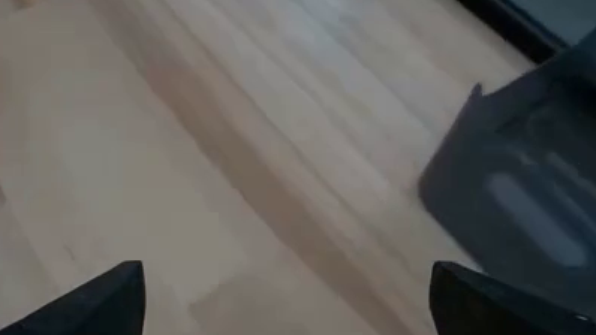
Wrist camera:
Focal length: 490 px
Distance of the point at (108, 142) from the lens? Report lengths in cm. 28.5 cm.
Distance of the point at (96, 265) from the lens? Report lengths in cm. 24.2 cm.
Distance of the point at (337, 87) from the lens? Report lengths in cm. 35.3 cm.
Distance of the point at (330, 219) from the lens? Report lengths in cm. 29.1 cm.
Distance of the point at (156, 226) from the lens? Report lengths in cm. 26.3 cm.
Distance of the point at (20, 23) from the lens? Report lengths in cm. 32.1 cm.
